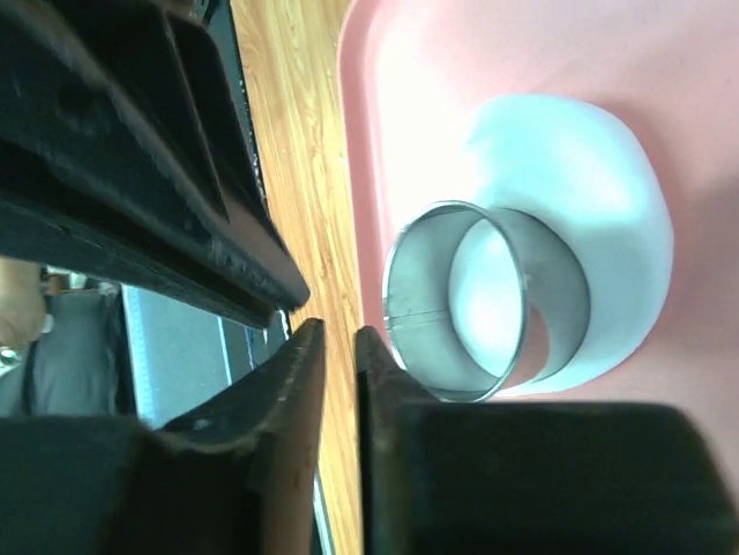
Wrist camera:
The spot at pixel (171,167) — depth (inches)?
3.7 inches

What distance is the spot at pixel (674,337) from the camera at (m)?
0.147 meters

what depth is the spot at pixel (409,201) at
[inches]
9.4 inches

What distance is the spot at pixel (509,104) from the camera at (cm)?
16.5 centimeters

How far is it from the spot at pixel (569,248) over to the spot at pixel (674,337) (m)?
0.040 meters

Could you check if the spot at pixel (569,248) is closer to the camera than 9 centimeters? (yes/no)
No

